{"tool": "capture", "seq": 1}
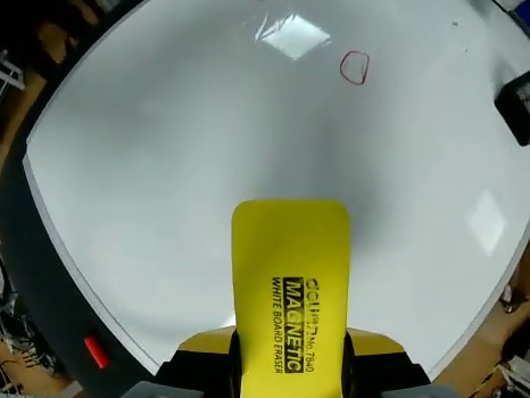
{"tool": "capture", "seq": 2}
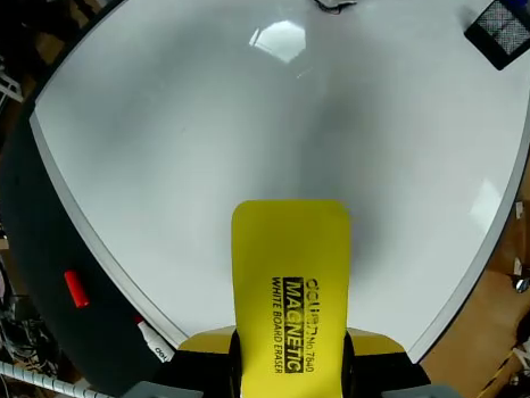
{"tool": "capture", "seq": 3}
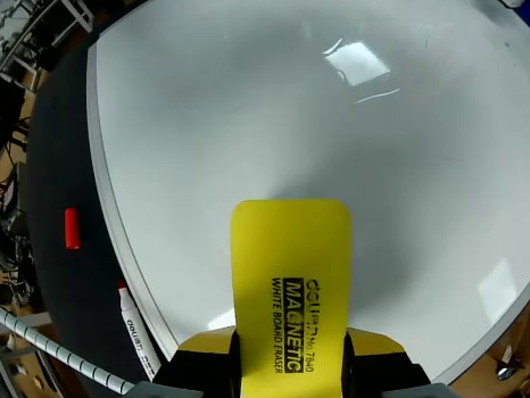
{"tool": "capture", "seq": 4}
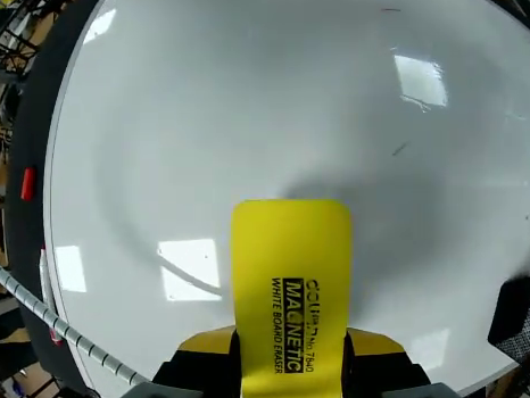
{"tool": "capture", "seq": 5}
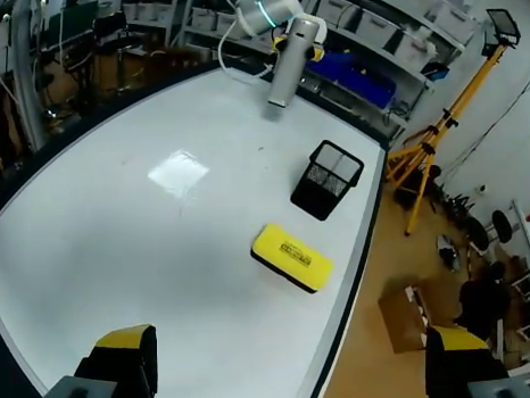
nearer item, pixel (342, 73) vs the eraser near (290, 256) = eraser near (290, 256)
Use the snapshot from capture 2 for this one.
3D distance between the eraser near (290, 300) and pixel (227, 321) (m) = 0.097
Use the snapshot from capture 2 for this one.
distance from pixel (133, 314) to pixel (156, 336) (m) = 0.029
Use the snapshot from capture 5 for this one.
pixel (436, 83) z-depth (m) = 1.382
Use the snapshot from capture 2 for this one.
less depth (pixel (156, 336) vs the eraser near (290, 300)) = eraser near (290, 300)
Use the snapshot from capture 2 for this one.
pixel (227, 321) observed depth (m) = 0.158
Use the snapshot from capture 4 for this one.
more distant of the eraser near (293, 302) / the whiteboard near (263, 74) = whiteboard
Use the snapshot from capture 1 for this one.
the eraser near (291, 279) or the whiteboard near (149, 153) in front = eraser
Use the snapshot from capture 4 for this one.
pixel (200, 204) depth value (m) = 0.165
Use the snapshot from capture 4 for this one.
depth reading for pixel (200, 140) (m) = 0.168
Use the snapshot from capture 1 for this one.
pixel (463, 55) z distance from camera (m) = 0.180
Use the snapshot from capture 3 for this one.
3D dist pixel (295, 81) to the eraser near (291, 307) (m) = 0.163
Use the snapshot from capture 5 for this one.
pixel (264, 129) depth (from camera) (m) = 0.531
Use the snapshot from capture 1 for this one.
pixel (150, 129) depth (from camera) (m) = 0.197
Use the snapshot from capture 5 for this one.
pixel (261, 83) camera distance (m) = 0.692
